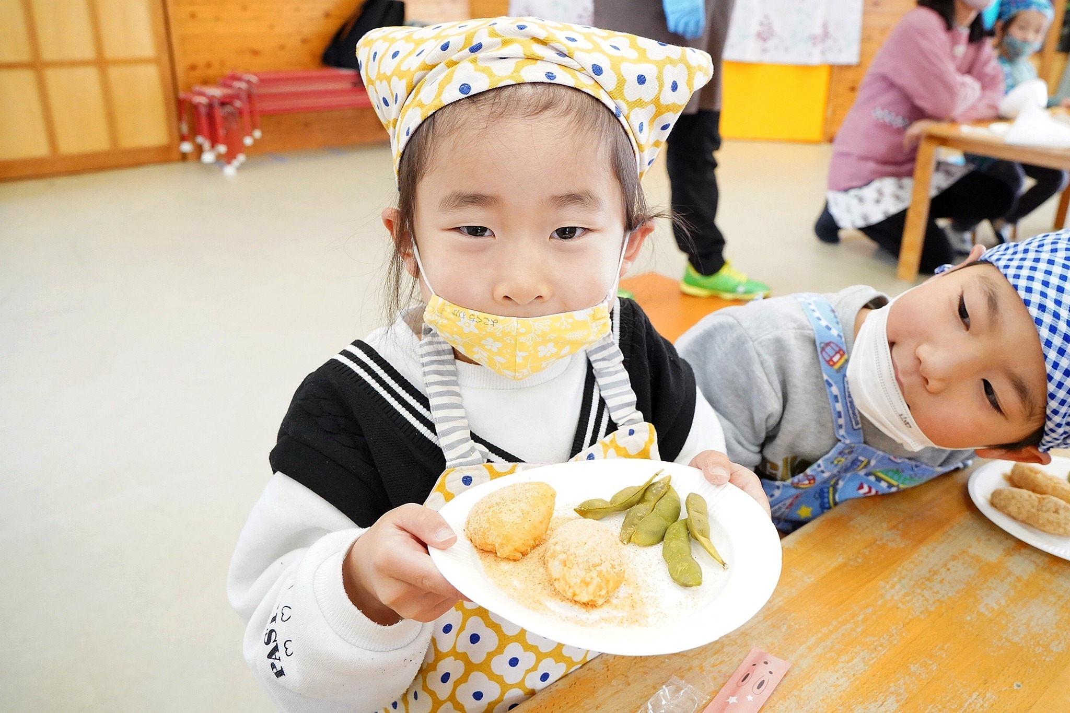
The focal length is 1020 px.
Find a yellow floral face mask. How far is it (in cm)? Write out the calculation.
Pixel: (518, 331)
Edge pixels: (424, 320), (608, 331)
Size in pixels = √((608 - 424)² + (331 - 320)²) = 184 px
True size ≈ 11.5 cm
Depth = focal length · true size / size in pixels = 1020 · 11.5 / 184 = 63.8 cm
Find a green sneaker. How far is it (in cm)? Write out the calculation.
Pixel: (722, 284)
Edge pixels: (681, 280), (768, 289)
Size in pixels = √((768 - 681)² + (289 - 280)²) = 87 px
True size ≈ 18.2 cm
Depth = focal length · true size / size in pixels = 1020 · 18.2 / 87 = 213.4 cm
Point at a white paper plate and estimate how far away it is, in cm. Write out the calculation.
Pixel: (671, 632)
Edge pixels: (430, 548), (777, 568)
Size in pixels = √((777 - 430)² + (568 - 548)²) = 348 px
True size ≈ 18.0 cm
Depth = focal length · true size / size in pixels = 1020 · 18.0 / 348 = 52.8 cm
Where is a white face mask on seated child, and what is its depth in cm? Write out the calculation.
Pixel: (882, 384)
Edge pixels: (865, 315), (907, 449)
Size in pixels = √((907 - 865)² + (449 - 315)²) = 140 px
True size ≈ 11.0 cm
Depth = focal length · true size / size in pixels = 1020 · 11.0 / 140 = 80.1 cm
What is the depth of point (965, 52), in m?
2.335
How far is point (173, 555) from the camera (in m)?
1.247
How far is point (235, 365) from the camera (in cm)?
177.4
